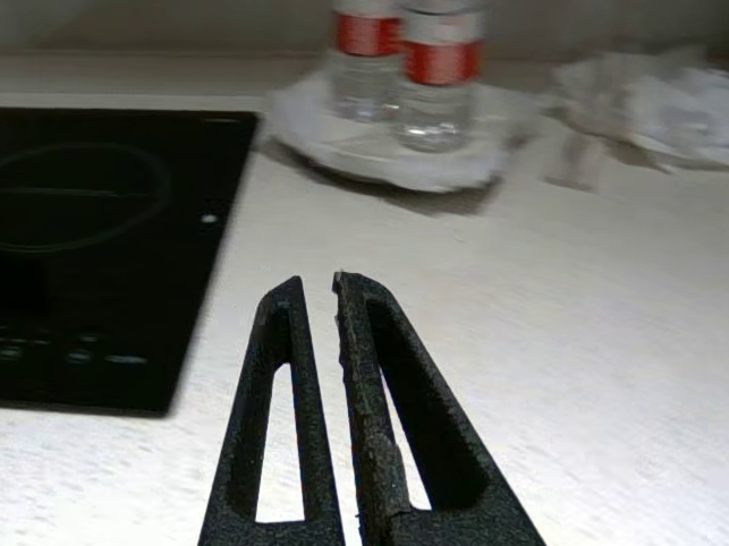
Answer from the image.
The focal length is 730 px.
Please tell me the depth of the surface at (78, 423) as seen from the camera. Give it in centimeters. Answer in JSON. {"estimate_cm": 40.4}
depth from camera for the surface at (636, 173)
Give it in centimeters. Answer in JSON. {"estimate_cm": 67.9}
Measure how far the surface at (78, 423) and the surface at (416, 137) are from each other. Give it in centimeters. Answer in JSON. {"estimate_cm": 37.0}
Depth comparison between the surface at (505, 330) and the surface at (48, 455): which is farther? Answer in JSON. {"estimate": "surface at (505, 330)"}
Which has more distance from the camera: the surface at (115, 472) or the surface at (451, 276)? Answer in JSON. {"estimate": "surface at (451, 276)"}
How far back from the lens is the surface at (416, 137)? Give it in centimeters. Answer in JSON. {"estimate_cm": 63.6}
Find the distance between the surface at (505, 330) and the surface at (636, 173). Give it in centimeters. Answer in JSON. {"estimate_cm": 26.4}
